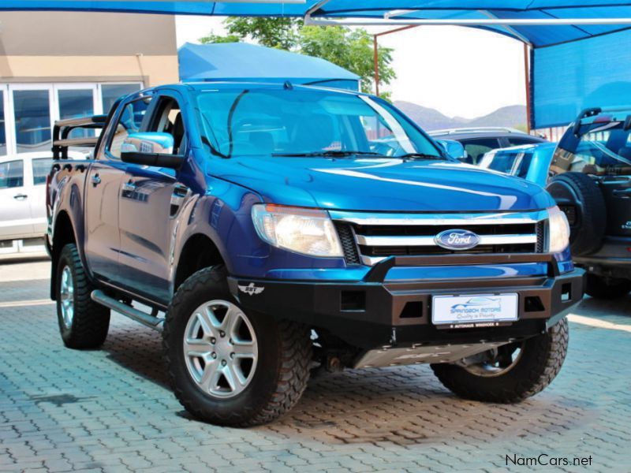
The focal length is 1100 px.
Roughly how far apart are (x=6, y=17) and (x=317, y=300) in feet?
69.9

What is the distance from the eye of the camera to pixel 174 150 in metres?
7.00

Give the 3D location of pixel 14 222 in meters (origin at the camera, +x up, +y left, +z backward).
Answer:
(0.23, 5.04, -18.44)

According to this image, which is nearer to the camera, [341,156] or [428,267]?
[428,267]

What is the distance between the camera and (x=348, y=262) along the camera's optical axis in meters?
5.19

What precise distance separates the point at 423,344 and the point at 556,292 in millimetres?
771

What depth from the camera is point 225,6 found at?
13859 millimetres

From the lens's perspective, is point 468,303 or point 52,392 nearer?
point 468,303

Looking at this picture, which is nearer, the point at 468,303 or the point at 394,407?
the point at 468,303

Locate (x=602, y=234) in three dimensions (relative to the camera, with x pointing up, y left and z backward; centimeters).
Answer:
(2, -258, -989)

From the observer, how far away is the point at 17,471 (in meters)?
4.90

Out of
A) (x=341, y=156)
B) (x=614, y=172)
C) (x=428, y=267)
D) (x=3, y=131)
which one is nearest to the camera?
(x=428, y=267)

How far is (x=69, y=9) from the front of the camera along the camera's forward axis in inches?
526

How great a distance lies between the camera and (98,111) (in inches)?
1002

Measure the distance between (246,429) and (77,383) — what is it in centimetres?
183

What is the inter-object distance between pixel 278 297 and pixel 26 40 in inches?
829

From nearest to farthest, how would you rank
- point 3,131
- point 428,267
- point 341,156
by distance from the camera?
point 428,267 < point 341,156 < point 3,131

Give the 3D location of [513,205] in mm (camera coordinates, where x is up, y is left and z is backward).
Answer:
(157, -995, -5543)

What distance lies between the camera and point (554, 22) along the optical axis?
1521 centimetres

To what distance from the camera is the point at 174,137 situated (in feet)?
23.0

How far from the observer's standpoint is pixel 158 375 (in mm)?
7406

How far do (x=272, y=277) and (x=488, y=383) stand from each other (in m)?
1.79

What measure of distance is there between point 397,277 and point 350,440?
93cm
